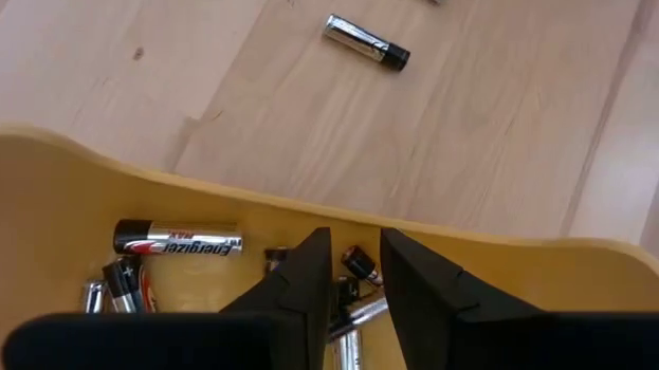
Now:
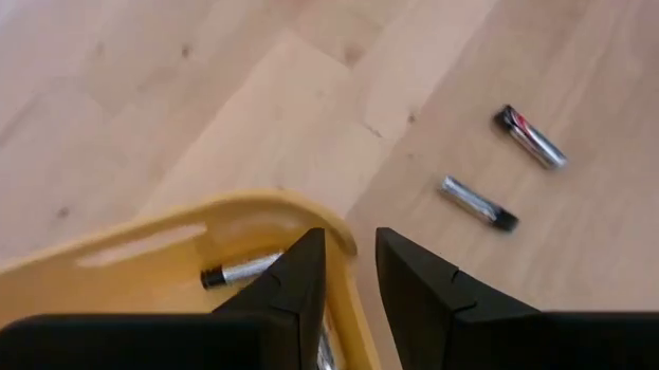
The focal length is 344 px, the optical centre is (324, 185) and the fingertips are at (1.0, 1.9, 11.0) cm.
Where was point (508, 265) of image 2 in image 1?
[404, 109]
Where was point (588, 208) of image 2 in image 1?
[475, 40]
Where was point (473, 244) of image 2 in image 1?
[368, 88]
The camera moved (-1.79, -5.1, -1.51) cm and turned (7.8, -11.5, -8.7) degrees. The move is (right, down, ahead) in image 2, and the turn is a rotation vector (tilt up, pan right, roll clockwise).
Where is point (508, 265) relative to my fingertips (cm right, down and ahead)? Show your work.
In image 1: (404, 109)
Lens distortion: small
Without the rotation = (404, 109) rotated by (-7.8, 11.5, 8.7) degrees = (487, 172)
Parallax in y = 172 - 265 = -93 px
Pixels from centre = 172 - 185 = -13 px
Depth = (focal length * move down - pixels from centre * move ahead) / parallax = (344 * (-5.1) - (-13) * (-1.51)) / (-93) = (-1754.4 - 19.63) / (-93) = -1774.03 / (-93) = 19.1 cm
Right of the camera ~ 10.4 cm
Down from the camera ~ 4.5 cm
Offset = (right, down, depth) - fingertips = (10.4, 4.5, 19.1) - (1.0, 1.9, 11.0) = (9.4, 2.6, 8.1) cm
Would the fingertips close on that exact spot? no
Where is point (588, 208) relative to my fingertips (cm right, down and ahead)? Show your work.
In image 1: (475, 40)
Lens distortion: small
Without the rotation = (475, 40) rotated by (-7.8, 11.5, 8.7) degrees = (576, 110)
Parallax in y = 110 - 208 = -98 px
Pixels from centre = 110 - 185 = -75 px
Depth = (focal length * move down - pixels from centre * move ahead) / parallax = (344 * (-5.1) - (-75) * (-1.51)) / (-98) = (-1754.4 - 113.25) / (-98) = -1867.65 / (-98) = 19.1 cm
Right of the camera ~ 14.9 cm
Down from the camera ~ 1.3 cm
Offset = (right, down, depth) - fingertips = (14.9, 1.3, 19.1) - (1.0, 1.9, 11.0) = (13.9, -0.6, 8.1) cm
Would the fingertips close on that exact spot? no
